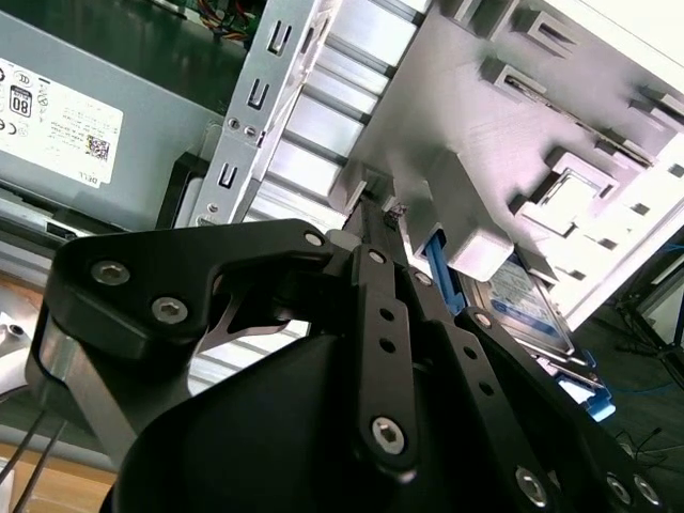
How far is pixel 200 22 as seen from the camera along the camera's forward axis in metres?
0.29

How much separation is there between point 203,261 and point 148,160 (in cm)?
13.0

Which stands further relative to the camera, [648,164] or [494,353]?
[648,164]

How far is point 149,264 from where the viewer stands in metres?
0.08

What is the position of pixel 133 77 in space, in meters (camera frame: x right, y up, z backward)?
(-0.087, 0.074, -0.175)

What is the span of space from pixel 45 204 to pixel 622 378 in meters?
1.91

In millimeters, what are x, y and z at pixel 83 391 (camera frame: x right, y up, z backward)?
(-44, -23, -71)

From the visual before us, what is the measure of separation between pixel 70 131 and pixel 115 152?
0.068ft

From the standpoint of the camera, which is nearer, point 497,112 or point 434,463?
point 434,463

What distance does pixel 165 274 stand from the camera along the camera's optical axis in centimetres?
7.9

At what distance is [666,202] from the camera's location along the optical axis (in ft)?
1.19

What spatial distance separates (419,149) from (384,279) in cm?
25.3

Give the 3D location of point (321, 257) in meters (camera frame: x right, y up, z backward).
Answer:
(-0.005, -0.001, -0.112)

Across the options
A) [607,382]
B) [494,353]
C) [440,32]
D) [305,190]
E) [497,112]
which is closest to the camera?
[494,353]

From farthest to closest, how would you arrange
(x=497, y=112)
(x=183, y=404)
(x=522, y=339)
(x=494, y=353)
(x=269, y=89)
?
(x=497, y=112)
(x=522, y=339)
(x=269, y=89)
(x=494, y=353)
(x=183, y=404)

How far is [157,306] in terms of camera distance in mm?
72

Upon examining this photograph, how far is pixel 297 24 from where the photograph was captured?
149 mm

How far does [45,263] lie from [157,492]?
46.2cm

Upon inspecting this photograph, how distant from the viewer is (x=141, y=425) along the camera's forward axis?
0.208ft

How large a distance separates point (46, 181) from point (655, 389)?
2.04m

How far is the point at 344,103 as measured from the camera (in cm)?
33.0

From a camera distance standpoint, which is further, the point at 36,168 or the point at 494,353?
the point at 36,168

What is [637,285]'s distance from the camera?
1.31m
